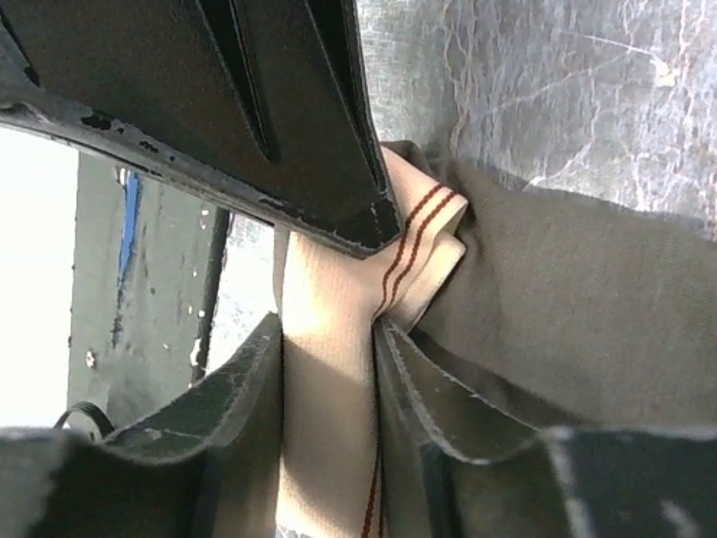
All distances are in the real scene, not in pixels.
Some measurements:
| distance from the point at column 108, row 224 to the point at column 677, row 352 | 23.5 centimeters |
| the point at column 556, row 312 observed depth | 12.8 centimeters |
| spatial distance the point at column 358, row 106 to the point at column 672, row 231 | 6.8 centimeters |
